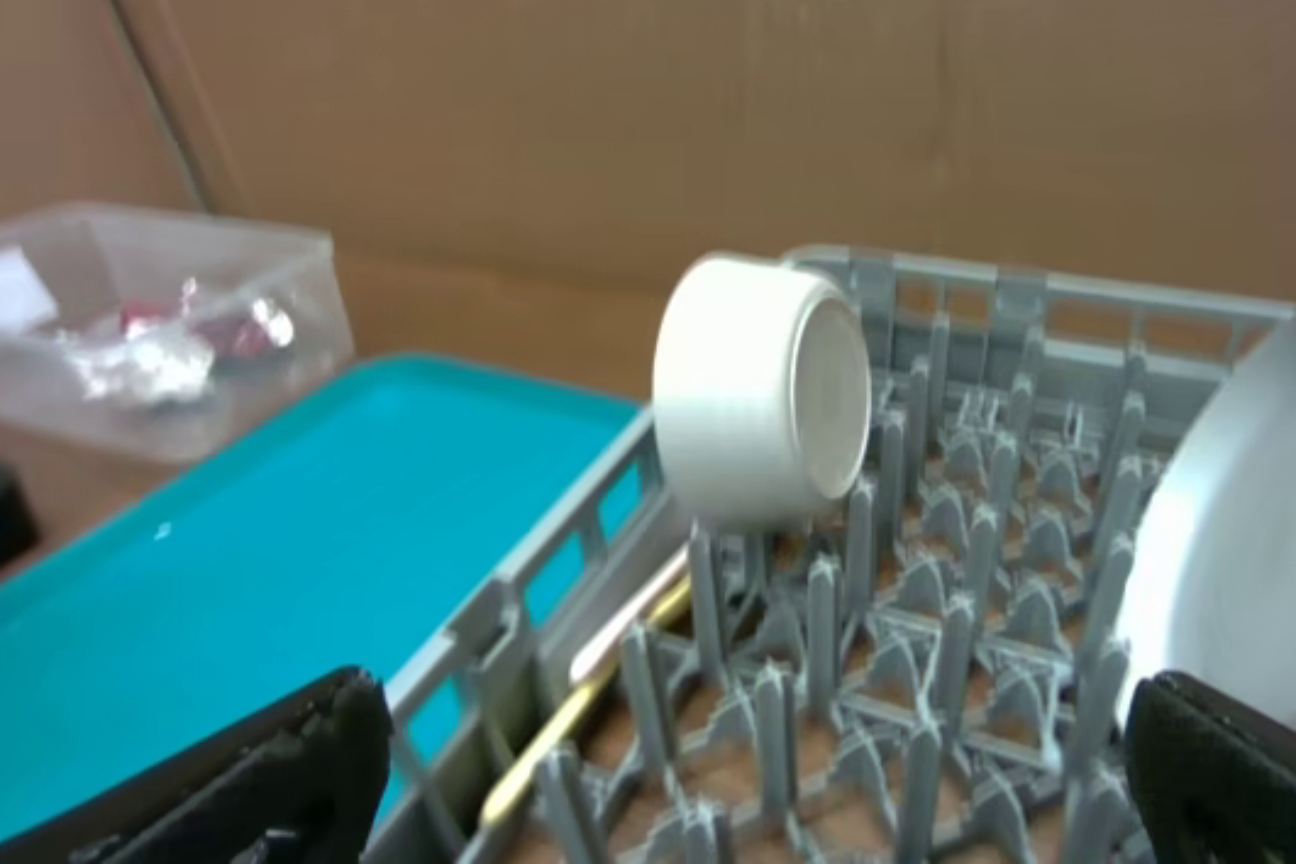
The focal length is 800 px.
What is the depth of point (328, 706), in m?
0.083
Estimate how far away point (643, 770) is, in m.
0.317
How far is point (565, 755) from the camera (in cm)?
23.6
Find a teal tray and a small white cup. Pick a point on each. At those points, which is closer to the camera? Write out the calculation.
Teal tray: at (294, 562), depth ≈ 44.6 cm
Small white cup: at (760, 347), depth ≈ 28.3 cm
Depths: 28.3 < 44.6
Closer to the camera: small white cup
